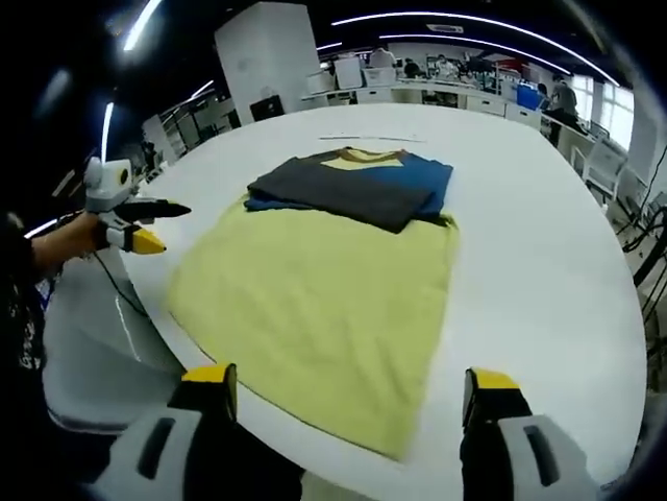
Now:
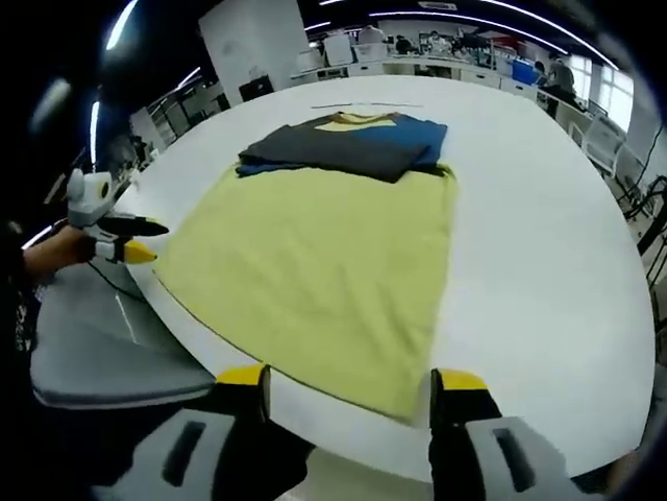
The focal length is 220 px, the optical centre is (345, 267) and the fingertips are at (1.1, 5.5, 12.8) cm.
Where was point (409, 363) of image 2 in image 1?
[402, 411]
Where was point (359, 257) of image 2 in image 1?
[360, 309]
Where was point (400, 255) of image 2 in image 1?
[399, 309]
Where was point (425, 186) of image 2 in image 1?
[428, 237]
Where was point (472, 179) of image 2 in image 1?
[475, 225]
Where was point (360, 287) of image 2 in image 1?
[359, 339]
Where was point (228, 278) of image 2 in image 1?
[236, 315]
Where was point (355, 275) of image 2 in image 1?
[356, 327]
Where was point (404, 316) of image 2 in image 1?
[400, 369]
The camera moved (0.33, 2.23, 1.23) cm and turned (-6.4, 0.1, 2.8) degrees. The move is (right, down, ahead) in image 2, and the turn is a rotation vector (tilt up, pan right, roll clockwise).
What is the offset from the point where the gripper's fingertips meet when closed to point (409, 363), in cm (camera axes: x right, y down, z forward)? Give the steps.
In image 1: (402, 411)
Lens distortion: too large to triangulate
Depth by eye ≈ 12.0 cm
Right of the camera ≈ 3.9 cm
Down from the camera ≈ 5.8 cm
From the fingertips = (right, down, depth) − fingertips = (3.9, 5.8, 12.0) − (1.1, 5.5, 12.8) = (2.8, 0.3, -0.8) cm
If I closed now, would that point be between the fingertips? maybe
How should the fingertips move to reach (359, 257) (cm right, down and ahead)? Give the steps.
In image 1: (360, 309)
Lens distortion: small
Without the rotation = (360, 309) rotated by (6.4, -0.1, -2.8) degrees = (361, 283)
Parallax in y = 283 − 257 = 26 px
Pixels from centre = 283 − 267 = 16 px
Depth = (focal length × move down − pixels from centre × move ahead) / parallax = (220 × 2.23 − 16 × 1.23) / 26 = (490.6 − 19.68) / 26 = 470.92 / 26 = 18.1 cm
Right of the camera = (x − centre x) × depth / focal length = (359 − 345) × 18.1 / 220 = 1.2 cm
Down from the camera = (y − centre y) × depth / focal length = (257 − 267) × 18.1 / 220 = -0.8 cm
From the fingertips = (right, down, depth) − fingertips = (1.2, -0.8, 18.1) − (1.1, 5.5, 12.8) = (0.1, -6.3, 5.3) cm
If I closed now, would that point be between the fingertips? no
